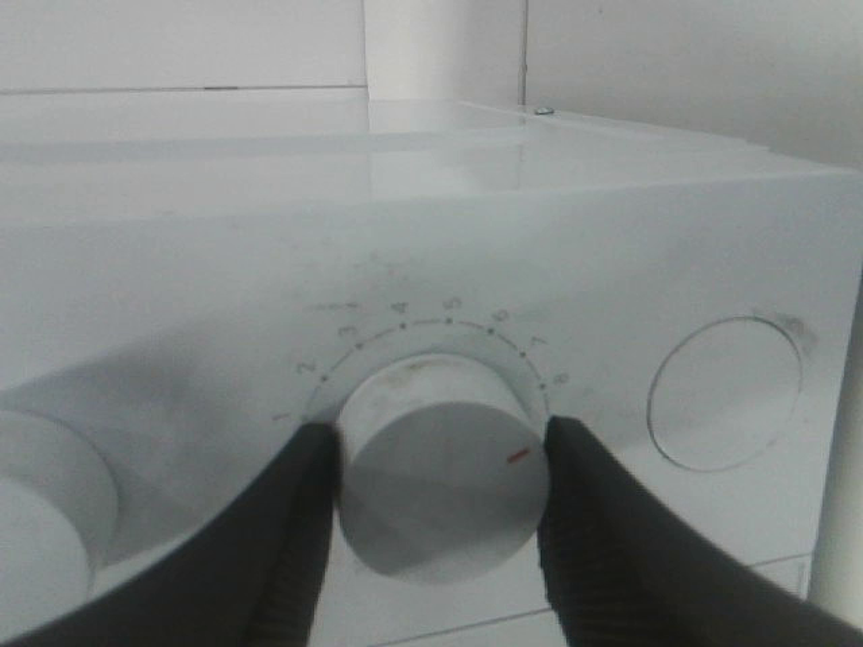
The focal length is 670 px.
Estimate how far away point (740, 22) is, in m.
0.198
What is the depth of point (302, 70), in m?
0.838
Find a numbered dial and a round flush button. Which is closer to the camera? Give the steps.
Numbered dial: at (433, 519), depth ~ 11.1 cm
Round flush button: at (722, 391), depth ~ 13.9 cm
Comparison: 11.1 < 13.9
Answer: numbered dial
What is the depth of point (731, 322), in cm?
13.5
